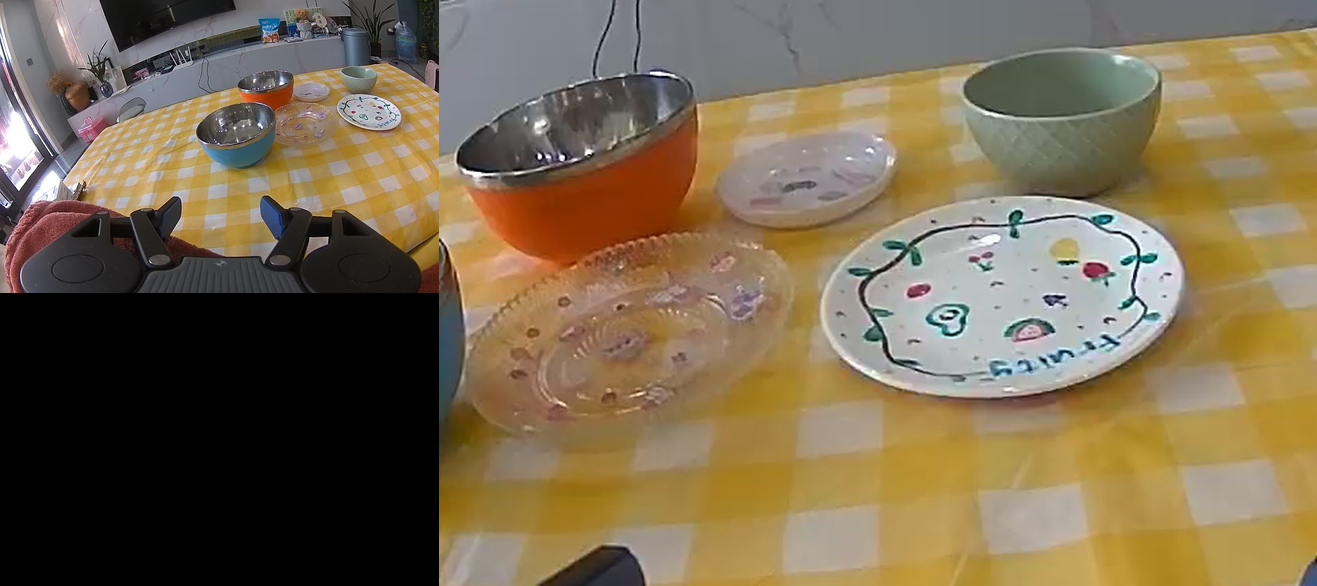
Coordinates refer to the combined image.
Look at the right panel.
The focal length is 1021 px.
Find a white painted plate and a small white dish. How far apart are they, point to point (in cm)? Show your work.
White painted plate: at (1006, 294), depth ≈ 41.5 cm
Small white dish: at (810, 179), depth ≈ 53.7 cm
Offset across the image ≈ 12.0 cm
Depth offset = 53.7 − 41.5 = 12.2 cm
Distance = √(offset across the image² + depth offset²) = √(12.0² + 12.2²) = 17.1 cm
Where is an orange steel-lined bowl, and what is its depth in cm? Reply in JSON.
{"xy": [587, 166], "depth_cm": 43.2}
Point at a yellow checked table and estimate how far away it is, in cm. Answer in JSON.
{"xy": [1264, 355], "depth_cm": 36.9}
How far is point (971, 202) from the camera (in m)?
0.47
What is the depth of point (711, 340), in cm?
41.3
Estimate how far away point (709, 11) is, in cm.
172.6
